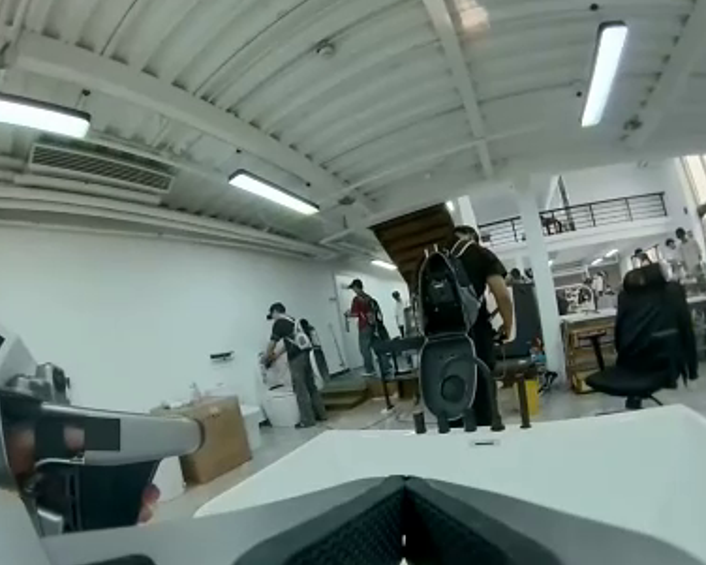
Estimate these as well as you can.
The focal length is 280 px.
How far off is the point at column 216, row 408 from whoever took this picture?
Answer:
About 2.24 m
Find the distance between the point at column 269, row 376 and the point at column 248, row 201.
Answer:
About 2.20 m
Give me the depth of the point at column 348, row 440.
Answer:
About 1.06 m
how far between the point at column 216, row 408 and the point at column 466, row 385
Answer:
About 2.11 m
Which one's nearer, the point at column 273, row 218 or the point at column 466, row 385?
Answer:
The point at column 466, row 385
